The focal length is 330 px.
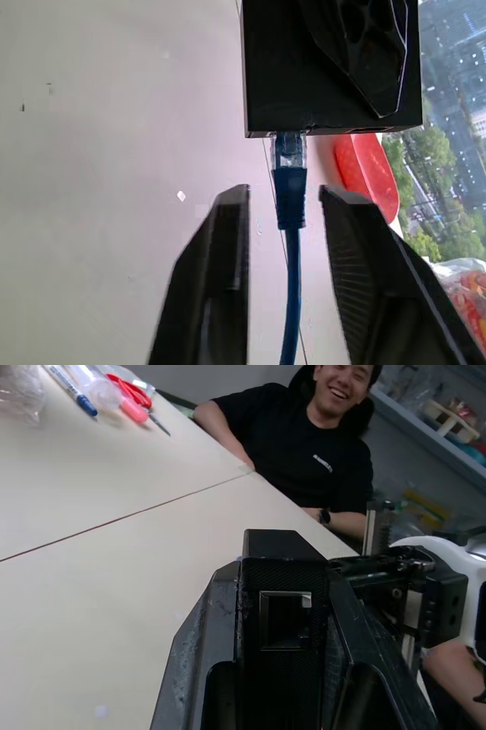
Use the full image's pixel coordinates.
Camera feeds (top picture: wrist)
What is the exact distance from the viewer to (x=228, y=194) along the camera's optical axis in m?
0.089

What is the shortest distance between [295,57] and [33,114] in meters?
0.154

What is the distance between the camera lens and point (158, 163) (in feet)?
0.771

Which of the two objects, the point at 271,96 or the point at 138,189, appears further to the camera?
the point at 138,189

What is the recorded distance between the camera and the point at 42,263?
15.6 cm

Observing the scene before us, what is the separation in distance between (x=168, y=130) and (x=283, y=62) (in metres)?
0.174

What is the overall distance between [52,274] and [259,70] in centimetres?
14.0

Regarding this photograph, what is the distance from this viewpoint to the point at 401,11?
3.68 inches

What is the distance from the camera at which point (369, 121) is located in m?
0.097

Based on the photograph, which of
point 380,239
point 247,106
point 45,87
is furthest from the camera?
point 45,87

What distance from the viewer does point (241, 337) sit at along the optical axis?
67 mm

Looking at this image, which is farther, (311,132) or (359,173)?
(359,173)

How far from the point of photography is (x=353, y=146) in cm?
45.3

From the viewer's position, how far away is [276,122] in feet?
0.315

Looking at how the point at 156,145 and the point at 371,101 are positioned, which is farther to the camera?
the point at 156,145

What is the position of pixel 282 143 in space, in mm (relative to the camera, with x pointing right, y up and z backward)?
(11, 11, -96)

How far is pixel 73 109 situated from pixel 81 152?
1.12 inches

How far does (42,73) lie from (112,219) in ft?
0.314

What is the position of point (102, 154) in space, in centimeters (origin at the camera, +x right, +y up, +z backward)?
(-8.7, 1.8, -20.0)

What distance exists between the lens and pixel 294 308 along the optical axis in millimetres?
103

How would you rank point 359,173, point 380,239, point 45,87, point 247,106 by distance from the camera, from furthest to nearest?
point 359,173 → point 45,87 → point 247,106 → point 380,239

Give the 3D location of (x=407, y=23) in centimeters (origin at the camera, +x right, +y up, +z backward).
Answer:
(4.7, 4.6, -9.4)
